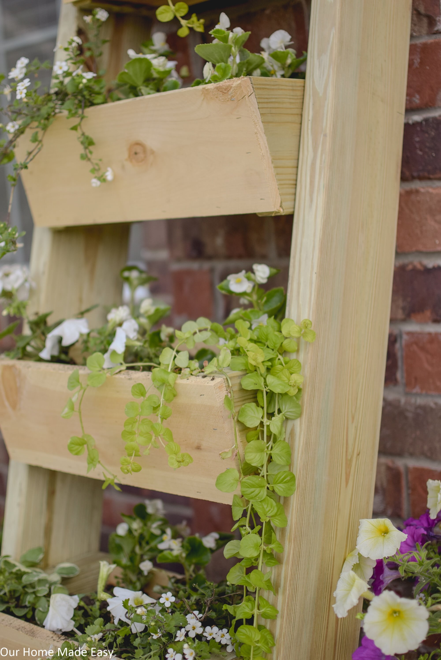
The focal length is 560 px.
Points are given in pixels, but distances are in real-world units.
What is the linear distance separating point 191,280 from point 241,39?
573mm

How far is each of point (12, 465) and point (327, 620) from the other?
577 millimetres

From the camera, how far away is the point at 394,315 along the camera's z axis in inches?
36.4

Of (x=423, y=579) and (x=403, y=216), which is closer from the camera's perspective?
(x=423, y=579)

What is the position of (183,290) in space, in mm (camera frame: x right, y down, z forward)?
(-80, -85, 1230)

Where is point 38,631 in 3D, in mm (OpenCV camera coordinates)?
(-253, 420, 784)

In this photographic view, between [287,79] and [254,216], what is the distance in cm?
41

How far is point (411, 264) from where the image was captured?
0.90 m

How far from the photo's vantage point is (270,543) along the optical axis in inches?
26.4

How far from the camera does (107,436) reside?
80 centimetres

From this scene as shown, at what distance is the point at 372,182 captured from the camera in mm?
762

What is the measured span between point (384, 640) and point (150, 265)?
1.10 meters

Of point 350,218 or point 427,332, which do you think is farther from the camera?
point 427,332

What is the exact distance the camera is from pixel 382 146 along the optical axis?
0.78 metres

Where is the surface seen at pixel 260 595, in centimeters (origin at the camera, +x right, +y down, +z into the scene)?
(5, 32, 69)

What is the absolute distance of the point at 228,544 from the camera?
0.70 m

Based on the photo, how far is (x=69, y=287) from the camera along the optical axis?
3.38ft

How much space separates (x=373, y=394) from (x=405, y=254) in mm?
254

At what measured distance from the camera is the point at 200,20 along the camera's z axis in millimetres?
792

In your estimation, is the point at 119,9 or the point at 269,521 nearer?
the point at 269,521

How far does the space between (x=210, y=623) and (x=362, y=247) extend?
55 centimetres
